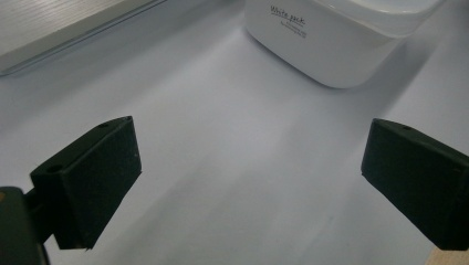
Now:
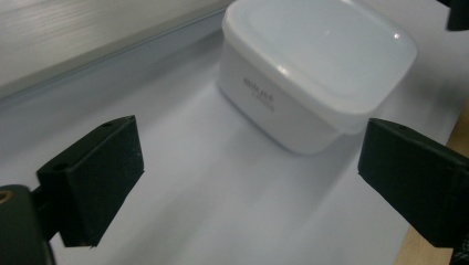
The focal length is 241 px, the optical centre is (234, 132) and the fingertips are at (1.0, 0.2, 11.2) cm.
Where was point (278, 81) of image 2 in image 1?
out of view
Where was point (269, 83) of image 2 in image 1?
[299, 1]
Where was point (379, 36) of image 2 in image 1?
out of view
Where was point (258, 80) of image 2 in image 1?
[285, 3]
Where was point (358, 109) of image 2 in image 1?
[410, 9]
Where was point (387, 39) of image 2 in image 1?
out of view
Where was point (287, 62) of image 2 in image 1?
out of view
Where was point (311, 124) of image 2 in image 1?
[352, 41]
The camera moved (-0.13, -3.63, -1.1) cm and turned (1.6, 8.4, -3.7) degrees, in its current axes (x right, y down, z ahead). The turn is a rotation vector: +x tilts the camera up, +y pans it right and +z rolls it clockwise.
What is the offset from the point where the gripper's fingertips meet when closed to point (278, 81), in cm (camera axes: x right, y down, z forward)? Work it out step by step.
Match in image 1: out of view, so can't triangulate
Estimated depth ≈ 13.7 cm
Right of the camera = (x - centre x) · depth / focal length = (278 - 234) · 13.7 / 241 = 2.5 cm
Down from the camera = (y - centre y) · depth / focal length = (81 - 132) · 13.7 / 241 = -2.9 cm
Offset = (right, down, depth) - fingertips = (2.5, -2.9, 13.7) - (1.0, 0.2, 11.2) = (1.5, -3.1, 2.5) cm
Is that point where the fingertips would close? no
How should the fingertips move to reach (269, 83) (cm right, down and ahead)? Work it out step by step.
Match in image 1: (299, 1)
Lens distortion: small
With the camera's turn undone = (299, 1) rotated by (-1.6, -8.4, 3.7) degrees = (269, 16)
Disparity in y = 16 - 83 = -67 px
Pixels from centre = 16 - 132 = -116 px
Depth = (focal length · move down - pixels from centre · move ahead) / disparity = (241 · (-3.63) - (-116) · (-1.1)) / (-67) = (-874.83 - 127.6) / (-67) = -1002.43 / (-67) = 15.0 cm
Right of the camera = (x - centre x) · depth / focal length = (269 - 234) · 15.0 / 241 = 2.2 cm
Down from the camera = (y - centre y) · depth / focal length = (83 - 132) · 15.0 / 241 = -3.0 cm
Offset = (right, down, depth) - fingertips = (2.2, -3.0, 15.0) - (1.0, 0.2, 11.2) = (1.2, -3.2, 3.8) cm
Is that point where the fingertips would close? no
